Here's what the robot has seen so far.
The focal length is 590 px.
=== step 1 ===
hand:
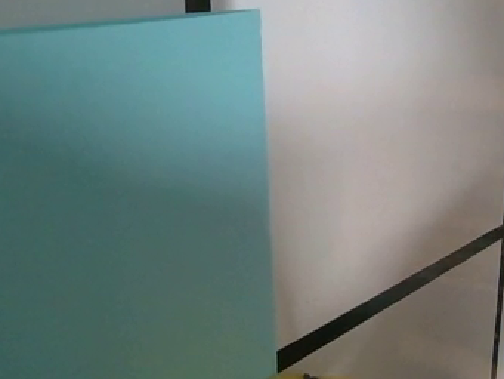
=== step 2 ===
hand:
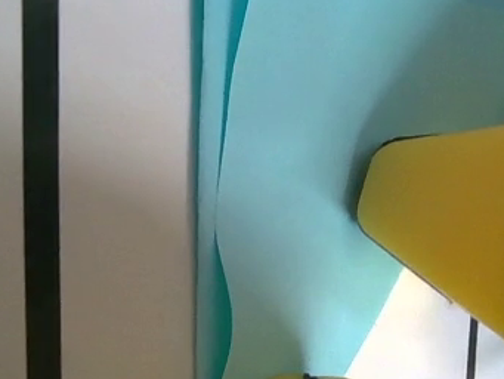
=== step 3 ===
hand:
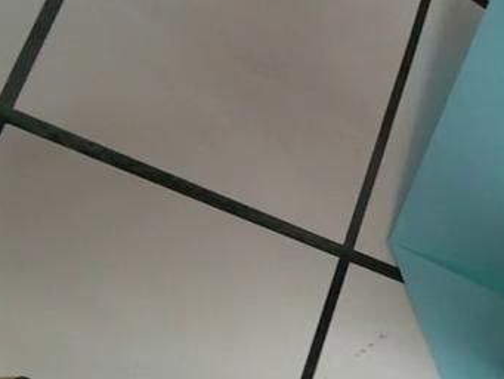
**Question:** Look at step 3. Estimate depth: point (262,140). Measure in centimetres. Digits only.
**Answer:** 16.7

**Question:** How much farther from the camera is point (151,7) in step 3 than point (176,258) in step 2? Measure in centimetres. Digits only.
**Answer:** 8.1

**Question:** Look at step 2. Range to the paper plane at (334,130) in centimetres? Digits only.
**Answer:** 9.6

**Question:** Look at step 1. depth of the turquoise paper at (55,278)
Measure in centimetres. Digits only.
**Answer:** 6.1

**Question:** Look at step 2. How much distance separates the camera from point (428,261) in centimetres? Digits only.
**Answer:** 8.6

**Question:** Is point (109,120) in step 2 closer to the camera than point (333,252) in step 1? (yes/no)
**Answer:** Yes

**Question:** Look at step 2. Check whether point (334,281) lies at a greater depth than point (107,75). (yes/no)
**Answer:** Yes

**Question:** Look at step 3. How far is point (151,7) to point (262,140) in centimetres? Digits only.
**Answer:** 4.6

